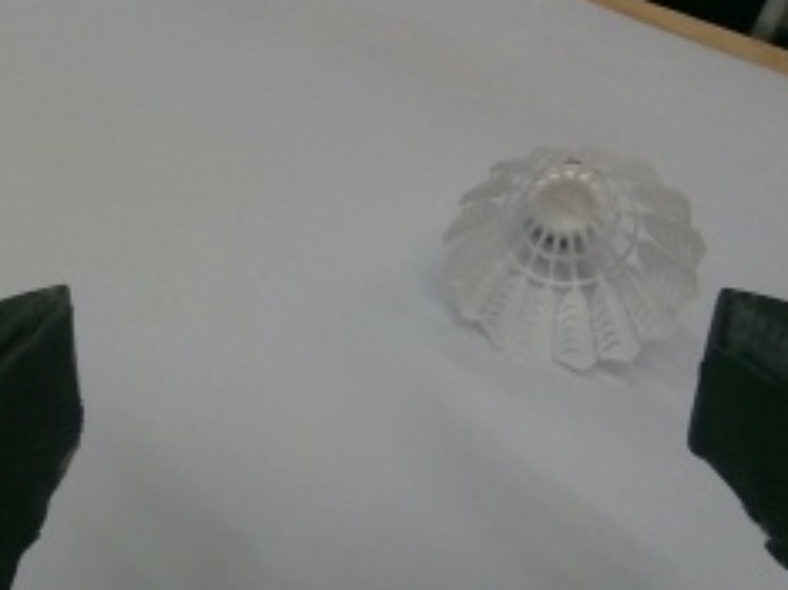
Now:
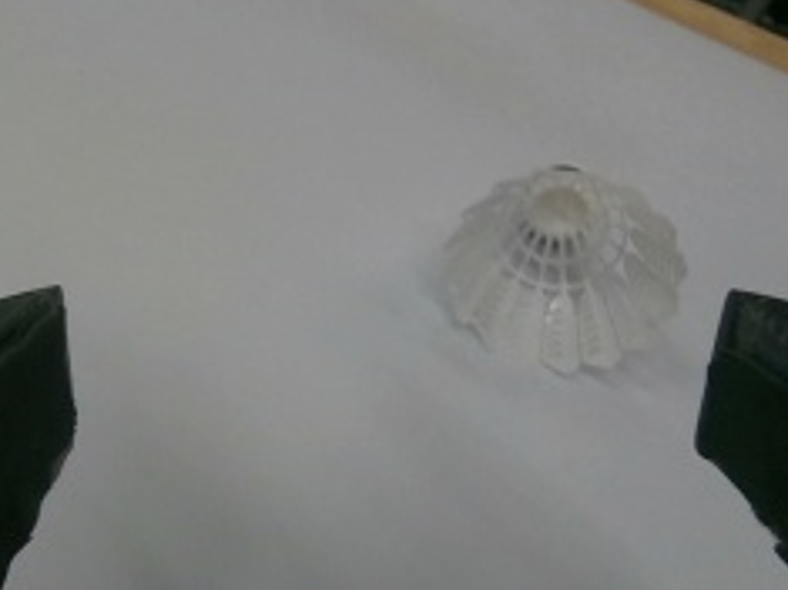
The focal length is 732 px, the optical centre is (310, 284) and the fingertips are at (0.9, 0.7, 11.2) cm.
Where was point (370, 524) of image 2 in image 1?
[372, 530]
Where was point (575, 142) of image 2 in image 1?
[578, 140]
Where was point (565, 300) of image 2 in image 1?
[576, 296]
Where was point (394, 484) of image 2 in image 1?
[397, 487]
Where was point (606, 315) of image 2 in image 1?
[621, 309]
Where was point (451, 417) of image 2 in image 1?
[457, 416]
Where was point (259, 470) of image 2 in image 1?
[252, 475]
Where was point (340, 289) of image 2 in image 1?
[337, 290]
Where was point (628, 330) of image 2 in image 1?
[646, 321]
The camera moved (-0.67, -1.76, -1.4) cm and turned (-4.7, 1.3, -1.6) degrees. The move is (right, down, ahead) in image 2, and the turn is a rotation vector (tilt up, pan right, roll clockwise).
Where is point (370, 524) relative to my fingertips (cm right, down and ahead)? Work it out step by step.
Same point in image 1: (372, 530)
Lens distortion: small
Without the rotation = (372, 530) rotated by (4.7, -1.3, 1.6) degrees = (348, 466)
Disparity in y = 466 - 524 = -58 px
Pixels from centre = 466 - 284 = 182 px
Depth = (focal length * move down - pixels from centre * move ahead) / disparity = (732 * (-1.76) - 182 * (-1.4)) / (-58) = (-1288.32 - (-254.8)) / (-58) = -1033.52 / (-58) = 17.8 cm
Right of the camera = (x - centre x) * depth / focal length = (370 - 310) * 17.8 / 732 = 1.5 cm
Down from the camera = (y - centre y) * depth / focal length = (524 - 284) * 17.8 / 732 = 5.8 cm
From the fingertips = (right, down, depth) - fingertips = (1.5, 5.8, 17.8) - (0.9, 0.7, 11.2) = (0.6, 5.1, 6.6) cm
Between the fingers? no
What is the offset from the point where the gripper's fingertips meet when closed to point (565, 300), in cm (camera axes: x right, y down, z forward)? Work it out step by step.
Same point in image 1: (576, 296)
Lens distortion: small
Without the rotation = (576, 296) rotated by (4.7, -1.3, 1.6) degrees = (558, 243)
Disparity in y = 243 - 300 = -57 px
Pixels from centre = 243 - 284 = -41 px
Depth = (focal length * move down - pixels from centre * move ahead) / disparity = (732 * (-1.76) - (-41) * (-1.4)) / (-57) = (-1288.32 - 57.4) / (-57) = -1345.72 / (-57) = 23.6 cm
Right of the camera = (x - centre x) * depth / focal length = (565 - 310) * 23.6 / 732 = 8.2 cm
Down from the camera = (y - centre y) * depth / focal length = (300 - 284) * 23.6 / 732 = 0.5 cm
From the fingertips = (right, down, depth) - fingertips = (8.2, 0.5, 23.6) - (0.9, 0.7, 11.2) = (7.3, -0.2, 12.4) cm
Between the fingers? no
